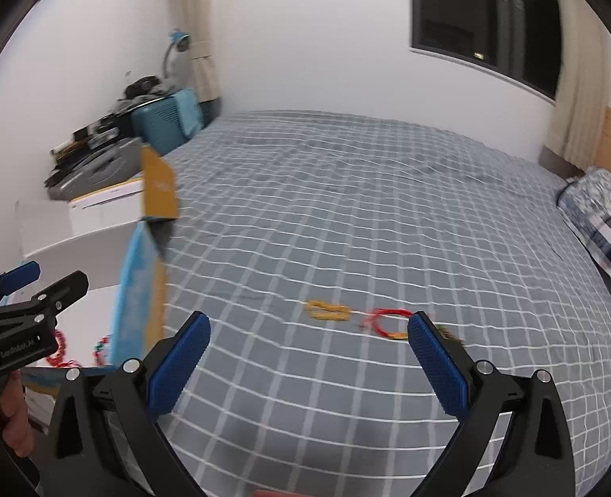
What is the depth value of the spot at (x=421, y=199)? No need to be exact. Tell me briefly. -> It's about 60 centimeters away.
The spot at (x=314, y=138) is how far from the camera? No need to be exact. Tell me briefly. -> Somewhere near 87 centimeters.
Please report the distance between the lens and the spot at (x=298, y=339). No need to be exact. Tell me briefly. -> It's about 30 centimeters away.
What's the depth to the spot at (x=297, y=116)? No need to be exact. Tell me briefly. -> Approximately 101 centimeters.
I want to know how far the spot at (x=314, y=138) is from the spot at (x=421, y=199). No need to be exact. Tell me briefly. -> Looks like 48 centimeters.
how far apart the spot at (x=297, y=116) and the spot at (x=391, y=169)
No need to be exact. Tell me briefly. -> approx 55 centimeters
For this image, is the spot at (x=452, y=315) less than 22 centimeters away from the camera? (yes/no) -> No
Estimate the distance that separates the spot at (x=298, y=339) and the spot at (x=452, y=315). No need to be exact. Tell me briefly. -> About 23 centimeters apart.
